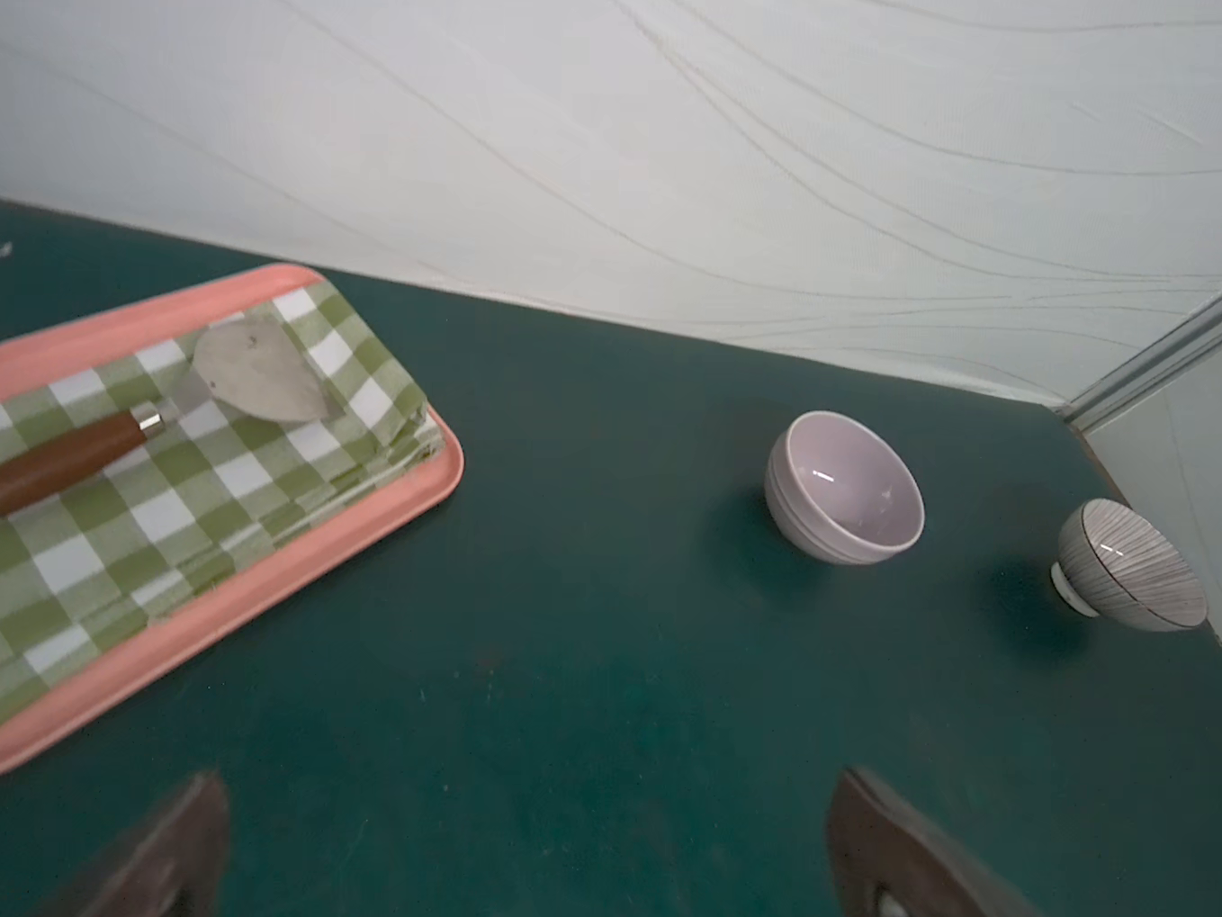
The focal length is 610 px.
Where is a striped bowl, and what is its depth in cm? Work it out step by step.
Position in the image: (1154, 585)
Edge pixels: (1059, 547), (1201, 585)
Apparent span = sqrt((1201 - 1059)^2 + (585 - 547)^2) = 147 px
Real span ≈ 12.2 cm
Depth = focal length * real span / apparent span = 610 * 12.2 / 147 = 50.6 cm
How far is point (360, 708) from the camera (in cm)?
32.1
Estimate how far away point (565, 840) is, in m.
0.316
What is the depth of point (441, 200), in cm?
46.8
